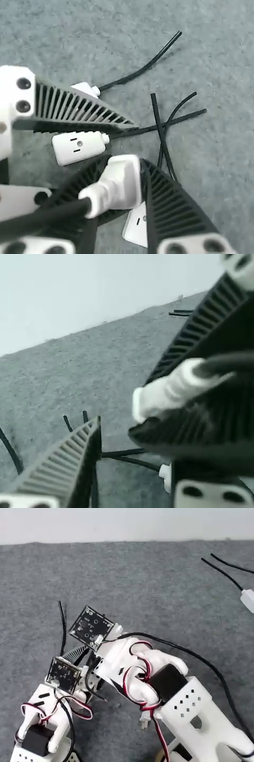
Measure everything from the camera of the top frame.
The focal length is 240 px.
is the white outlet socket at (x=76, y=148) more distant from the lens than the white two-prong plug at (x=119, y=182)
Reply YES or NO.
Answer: YES
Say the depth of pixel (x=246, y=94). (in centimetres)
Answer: 32.5 centimetres.
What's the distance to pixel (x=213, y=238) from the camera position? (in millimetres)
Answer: Somewhere near 74 millimetres.
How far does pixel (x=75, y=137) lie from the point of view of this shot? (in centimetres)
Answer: It's 24.4 centimetres away.
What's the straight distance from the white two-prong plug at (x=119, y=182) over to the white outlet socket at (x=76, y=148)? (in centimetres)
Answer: Just about 15.4 centimetres.
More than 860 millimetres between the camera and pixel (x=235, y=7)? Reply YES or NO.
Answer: NO
